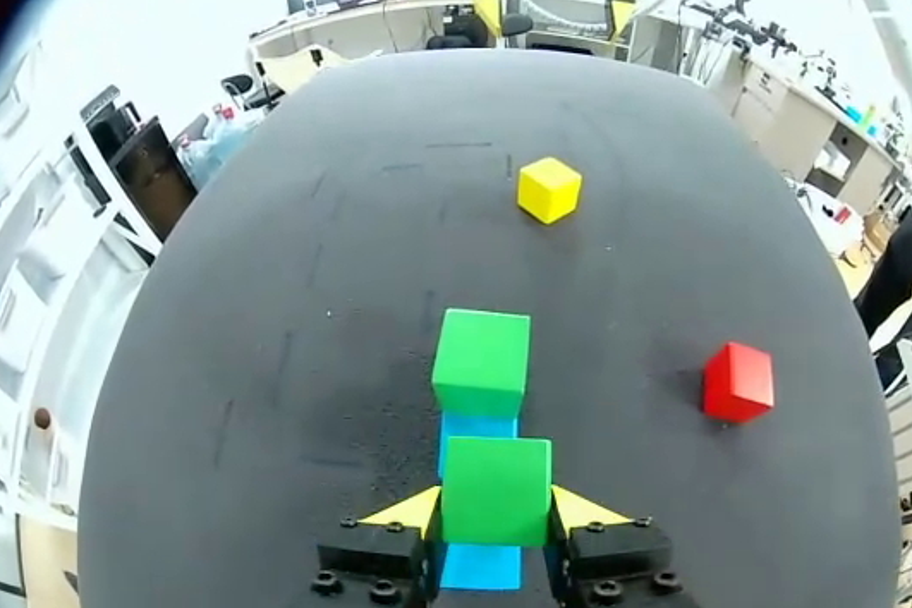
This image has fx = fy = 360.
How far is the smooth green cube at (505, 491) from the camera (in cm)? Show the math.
Physical span ≈ 3.0 cm
Edges: (440, 490), (552, 493)
Span in pixels = √((552 - 440)² + (493 - 490)²) = 112 px
Depth = focal length × physical span / span in pixels = 360 × 3.0 / 112 = 9.6 cm
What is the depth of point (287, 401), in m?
0.173
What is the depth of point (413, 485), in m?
0.157
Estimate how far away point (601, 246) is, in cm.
22.5
